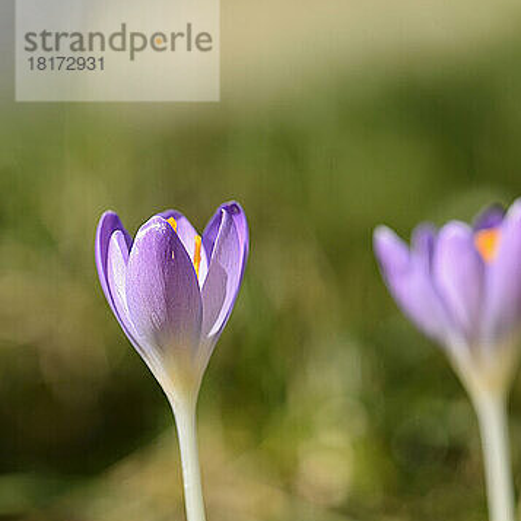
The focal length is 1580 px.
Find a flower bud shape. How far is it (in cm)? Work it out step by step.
Location: (174, 288)
Edges: (171, 402), (175, 210)
Span in pixels = √((175 − 171)² + (402 − 210)²) = 192 px
Real span ≈ 3.3 cm
Depth = focal length × real span / span in pixels = 1580 × 3.3 / 192 = 27.2 cm
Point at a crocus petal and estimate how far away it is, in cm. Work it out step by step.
Location: (164, 294)
Edges: (152, 218), (175, 361)
Span in pixels = √((175 − 152)² + (361 − 218)²) = 145 px
Real span ≈ 2.5 cm
Depth = focal length × real span / span in pixels = 1580 × 2.5 / 145 = 27.2 cm
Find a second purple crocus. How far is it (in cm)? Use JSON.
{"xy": [479, 348], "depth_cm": 37.8}
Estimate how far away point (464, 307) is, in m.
0.371
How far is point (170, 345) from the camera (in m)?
0.275
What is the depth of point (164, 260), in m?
0.266
